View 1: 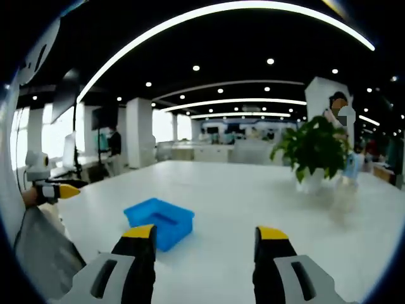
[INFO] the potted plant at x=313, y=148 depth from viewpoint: 368 mm.
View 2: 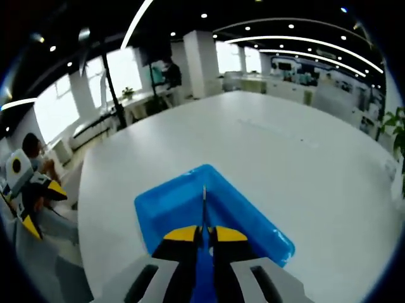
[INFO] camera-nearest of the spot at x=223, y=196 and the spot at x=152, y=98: The spot at x=223, y=196.
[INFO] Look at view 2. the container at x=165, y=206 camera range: 192 mm.
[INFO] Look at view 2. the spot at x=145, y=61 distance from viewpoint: 1295 mm.
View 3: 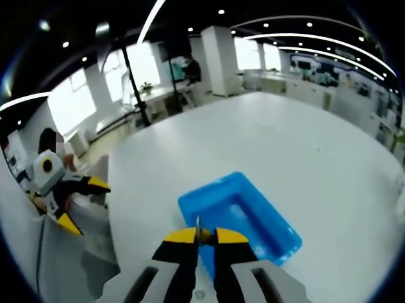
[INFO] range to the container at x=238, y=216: 217 mm.
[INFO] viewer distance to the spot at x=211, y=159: 369 mm.
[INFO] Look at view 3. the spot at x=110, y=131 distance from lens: 3577 mm.
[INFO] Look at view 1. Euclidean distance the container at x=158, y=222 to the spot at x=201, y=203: 172 mm.
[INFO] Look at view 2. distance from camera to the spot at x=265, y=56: 3958 mm.
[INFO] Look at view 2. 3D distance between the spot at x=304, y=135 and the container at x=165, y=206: 448 mm.
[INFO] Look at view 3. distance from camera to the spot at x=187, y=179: 321 mm.
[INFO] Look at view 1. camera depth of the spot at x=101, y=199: 388 mm.
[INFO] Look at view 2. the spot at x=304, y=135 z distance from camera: 347 mm.
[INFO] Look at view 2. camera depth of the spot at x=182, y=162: 307 mm.
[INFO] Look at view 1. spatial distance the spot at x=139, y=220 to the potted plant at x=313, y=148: 608 mm.
